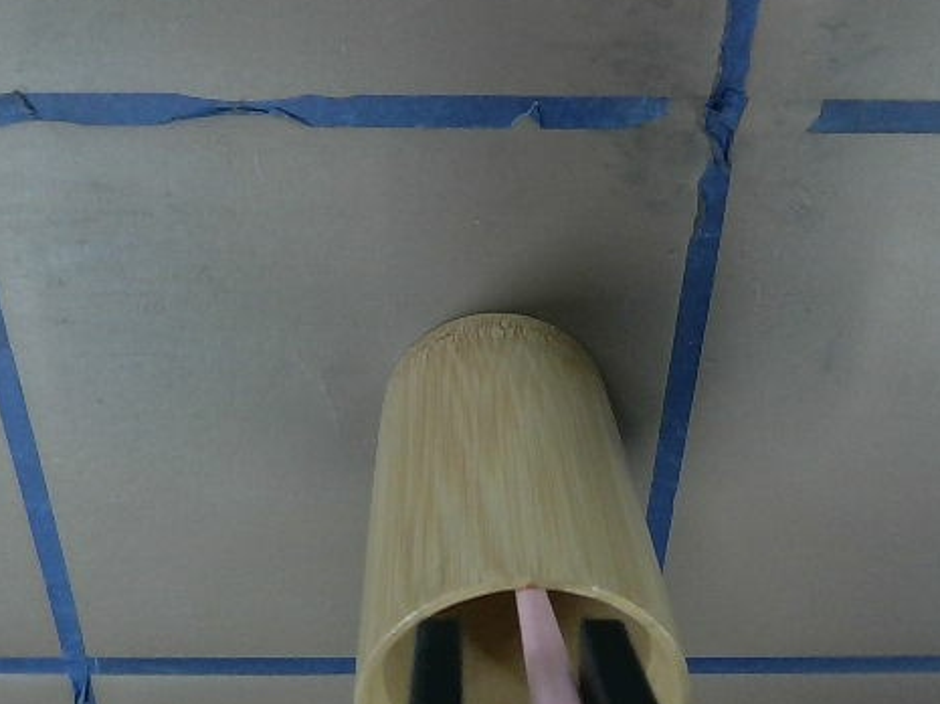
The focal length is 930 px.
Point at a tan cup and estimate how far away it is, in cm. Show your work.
Position in the image: (502, 484)
Edges: (362, 602), (645, 525)
Span in pixels = sqrt((645 - 362)^2 + (602 - 525)^2) = 293 px
Actual span ≈ 7.5 cm
Distance = focal length * actual span / span in pixels = 930 * 7.5 / 293 = 23.8 cm
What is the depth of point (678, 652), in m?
0.214
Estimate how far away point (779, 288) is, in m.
0.311
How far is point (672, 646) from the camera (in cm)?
21.2
